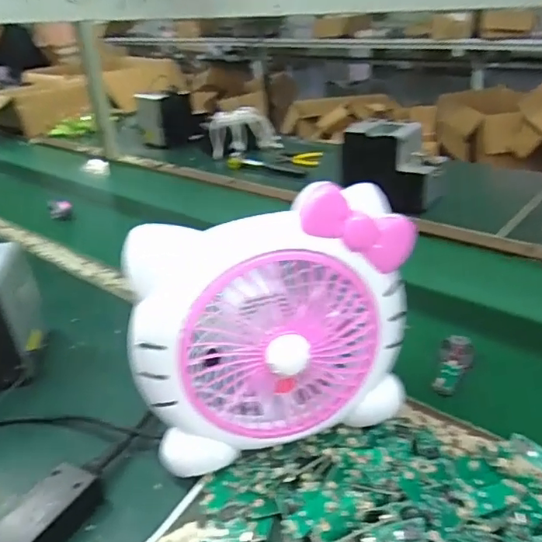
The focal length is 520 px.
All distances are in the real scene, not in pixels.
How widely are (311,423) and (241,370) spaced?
0.089 metres

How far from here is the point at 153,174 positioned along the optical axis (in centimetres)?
139.0

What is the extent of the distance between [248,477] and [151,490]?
0.098 m

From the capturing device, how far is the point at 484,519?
441 mm

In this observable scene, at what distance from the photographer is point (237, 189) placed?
1.249 meters

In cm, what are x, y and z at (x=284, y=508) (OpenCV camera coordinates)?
(1.2, 21.4, 47.2)

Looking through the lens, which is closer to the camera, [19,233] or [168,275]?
[168,275]

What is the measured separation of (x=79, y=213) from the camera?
4.602 feet

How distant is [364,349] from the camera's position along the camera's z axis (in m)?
0.501

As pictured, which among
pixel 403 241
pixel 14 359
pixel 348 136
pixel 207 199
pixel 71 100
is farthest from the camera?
pixel 71 100

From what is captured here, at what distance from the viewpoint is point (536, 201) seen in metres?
1.036

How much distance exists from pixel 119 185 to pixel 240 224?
3.507ft

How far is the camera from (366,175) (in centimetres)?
107.1

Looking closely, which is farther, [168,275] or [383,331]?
[383,331]

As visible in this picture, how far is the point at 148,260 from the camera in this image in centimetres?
43.4

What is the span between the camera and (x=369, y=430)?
21.36 inches

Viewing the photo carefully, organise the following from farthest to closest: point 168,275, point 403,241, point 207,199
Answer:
point 207,199 → point 403,241 → point 168,275

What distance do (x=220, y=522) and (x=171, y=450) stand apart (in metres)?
0.082

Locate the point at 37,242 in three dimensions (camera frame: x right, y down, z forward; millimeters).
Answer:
(-471, -57, 1057)

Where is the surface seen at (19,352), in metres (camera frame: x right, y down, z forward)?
(-0.312, 0.101, 0.649)

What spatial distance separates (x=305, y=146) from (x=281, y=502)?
1.228m

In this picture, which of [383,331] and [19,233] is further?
[19,233]

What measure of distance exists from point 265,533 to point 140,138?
1.478 m
